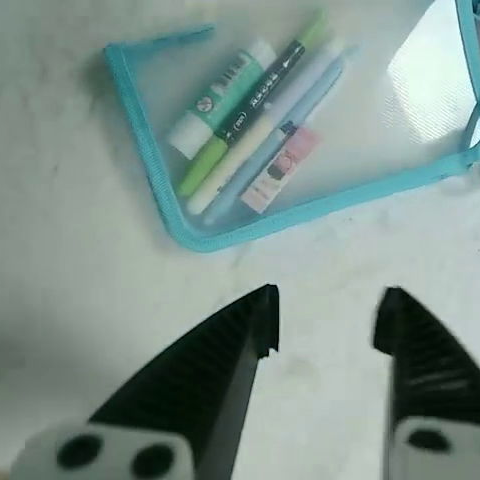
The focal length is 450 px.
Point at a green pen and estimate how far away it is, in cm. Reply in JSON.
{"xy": [240, 120], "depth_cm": 27.6}
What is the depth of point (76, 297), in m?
0.269
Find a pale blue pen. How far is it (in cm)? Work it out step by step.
Location: (295, 119)
Endpoints: (208, 223), (351, 49)
Apparent size = sqrt((351 - 208)^2 + (223 - 49)^2) = 225 px
Physical size: about 14.3 cm
Depth = focal length * physical size / apparent size = 450 * 14.3 / 225 = 28.6 cm
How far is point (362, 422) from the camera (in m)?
0.302
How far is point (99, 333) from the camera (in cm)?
27.2
